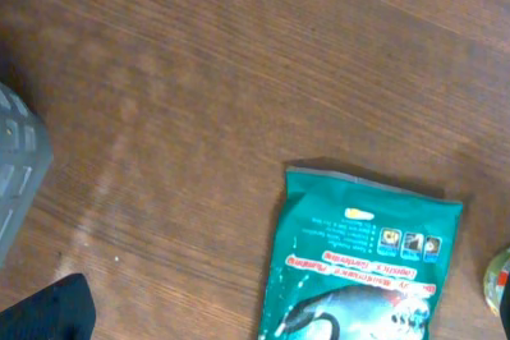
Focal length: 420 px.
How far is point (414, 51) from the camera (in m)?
0.352
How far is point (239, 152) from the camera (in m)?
0.337
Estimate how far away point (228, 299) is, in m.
0.327
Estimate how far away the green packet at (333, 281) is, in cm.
31.9
